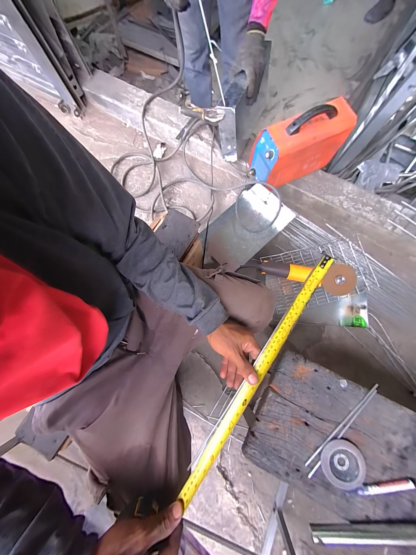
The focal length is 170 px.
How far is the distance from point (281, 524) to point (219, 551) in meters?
0.283

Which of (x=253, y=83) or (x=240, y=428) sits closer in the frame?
(x=253, y=83)

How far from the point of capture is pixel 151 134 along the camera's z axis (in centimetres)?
97.5

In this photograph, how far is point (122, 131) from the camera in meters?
1.005

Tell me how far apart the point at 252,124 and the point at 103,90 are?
114.7 cm

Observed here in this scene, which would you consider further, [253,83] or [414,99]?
[414,99]

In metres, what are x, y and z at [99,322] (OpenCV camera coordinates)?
(-0.147, 0.061, 0.236)

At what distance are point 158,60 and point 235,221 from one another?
168.1 cm

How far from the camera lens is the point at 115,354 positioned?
1.308 ft

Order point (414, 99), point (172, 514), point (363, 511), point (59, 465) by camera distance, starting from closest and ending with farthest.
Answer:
point (172, 514) → point (363, 511) → point (59, 465) → point (414, 99)

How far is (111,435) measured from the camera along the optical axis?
32.6cm

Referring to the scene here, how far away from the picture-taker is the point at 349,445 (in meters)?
0.357

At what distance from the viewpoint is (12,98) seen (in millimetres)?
124

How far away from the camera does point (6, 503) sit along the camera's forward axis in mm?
234

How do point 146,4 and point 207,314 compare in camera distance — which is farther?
point 146,4

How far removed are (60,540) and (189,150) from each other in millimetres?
1250

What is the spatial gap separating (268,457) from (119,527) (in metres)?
0.283

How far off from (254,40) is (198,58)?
0.468 meters

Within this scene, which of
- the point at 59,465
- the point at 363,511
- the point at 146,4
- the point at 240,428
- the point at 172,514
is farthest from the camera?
the point at 146,4

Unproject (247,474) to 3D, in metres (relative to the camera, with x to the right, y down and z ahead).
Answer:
(0.157, 0.786, 0.700)

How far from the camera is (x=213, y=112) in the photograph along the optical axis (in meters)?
0.655

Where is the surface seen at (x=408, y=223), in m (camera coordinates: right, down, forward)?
(0.854, -0.229, 0.745)

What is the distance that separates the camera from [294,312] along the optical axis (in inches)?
12.61
